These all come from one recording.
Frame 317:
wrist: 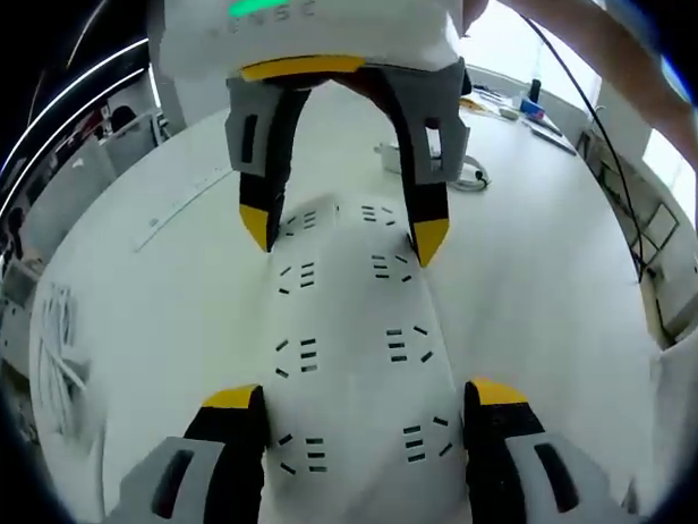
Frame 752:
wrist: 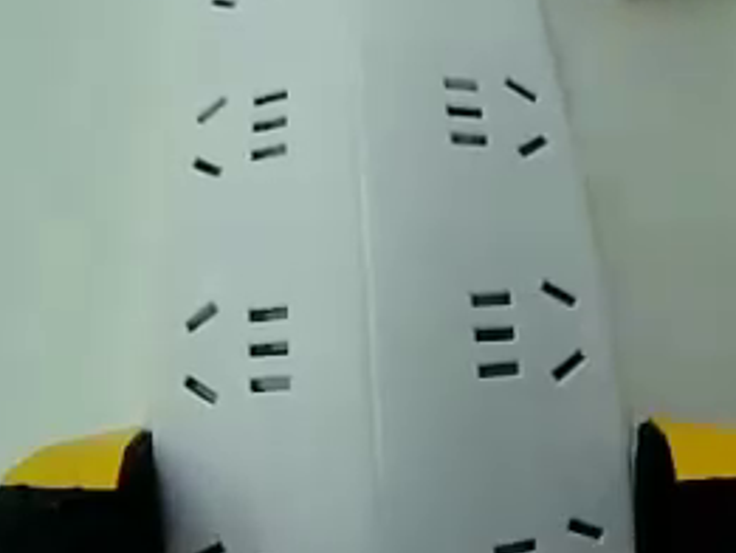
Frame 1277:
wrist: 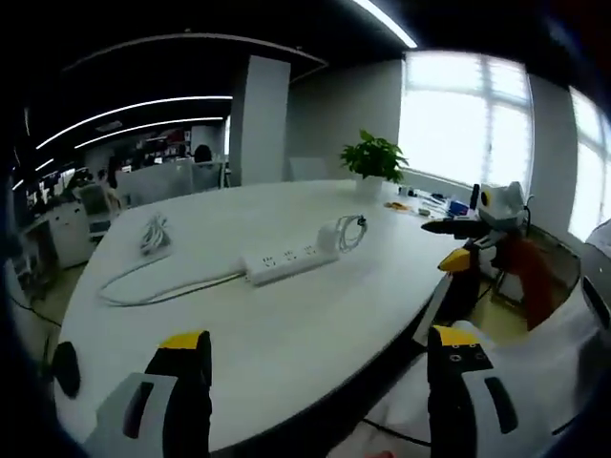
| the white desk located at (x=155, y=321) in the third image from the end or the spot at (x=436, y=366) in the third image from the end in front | the spot at (x=436, y=366) in the third image from the end |
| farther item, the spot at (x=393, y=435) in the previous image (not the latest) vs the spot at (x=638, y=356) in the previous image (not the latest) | the spot at (x=638, y=356) in the previous image (not the latest) |
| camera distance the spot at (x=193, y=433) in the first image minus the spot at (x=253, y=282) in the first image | -111 millimetres |
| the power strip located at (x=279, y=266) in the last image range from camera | 363 millimetres |
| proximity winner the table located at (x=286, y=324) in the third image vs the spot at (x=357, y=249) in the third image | the table located at (x=286, y=324) in the third image |
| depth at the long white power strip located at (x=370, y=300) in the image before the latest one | 108 millimetres |
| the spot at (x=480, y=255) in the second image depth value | 111 millimetres |
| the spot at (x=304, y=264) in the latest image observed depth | 393 millimetres |
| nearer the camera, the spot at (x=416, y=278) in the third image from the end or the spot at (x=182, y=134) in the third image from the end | the spot at (x=416, y=278) in the third image from the end |
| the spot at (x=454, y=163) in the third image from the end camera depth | 100 millimetres |
